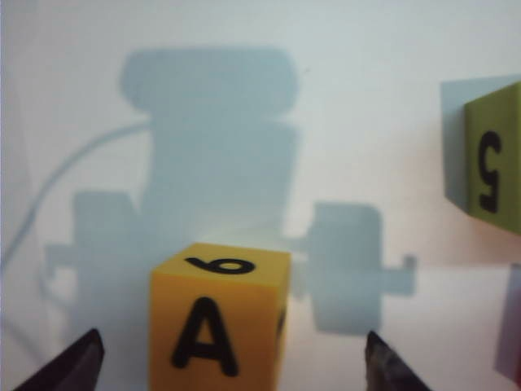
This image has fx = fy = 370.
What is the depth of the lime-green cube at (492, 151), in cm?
14.4
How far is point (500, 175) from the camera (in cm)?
14.0
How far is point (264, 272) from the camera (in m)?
0.15
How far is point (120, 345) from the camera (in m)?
0.21
